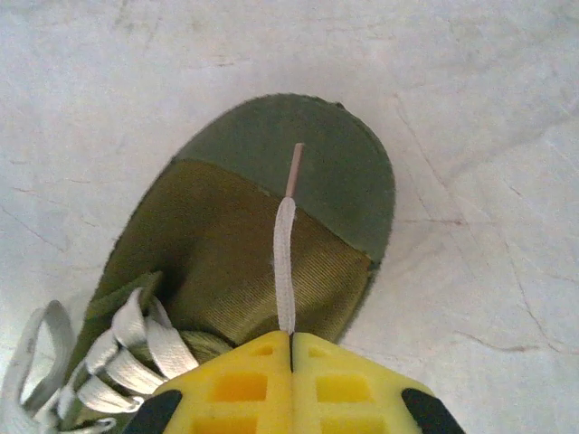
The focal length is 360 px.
the point at 399,380 or the point at 434,103 farther away:
the point at 434,103
camera range to the point at 356,155:
4.9 inches
distance camera to the point at 286,102:
5.2 inches
depth at the point at 198,146:
5.4 inches
the point at 308,195 camera depth:
4.8 inches
